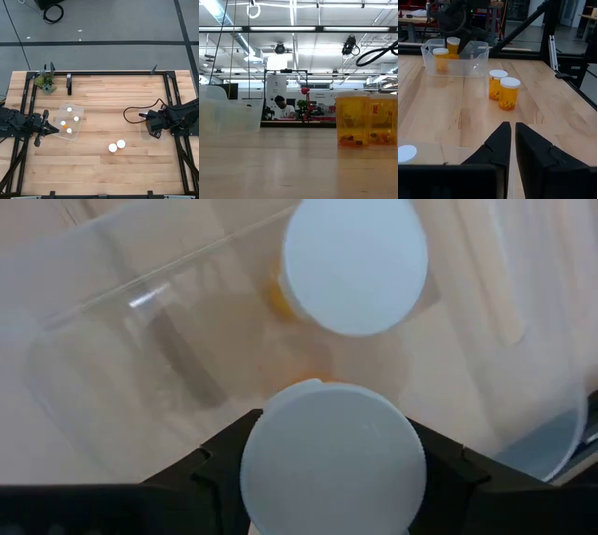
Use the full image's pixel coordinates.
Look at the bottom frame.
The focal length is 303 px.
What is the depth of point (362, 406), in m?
0.068
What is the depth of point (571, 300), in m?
0.194
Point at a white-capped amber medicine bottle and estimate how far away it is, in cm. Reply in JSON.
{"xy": [333, 458], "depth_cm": 6.8}
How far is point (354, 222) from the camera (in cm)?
8.3
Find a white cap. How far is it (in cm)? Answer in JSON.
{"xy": [279, 423], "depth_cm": 6.7}
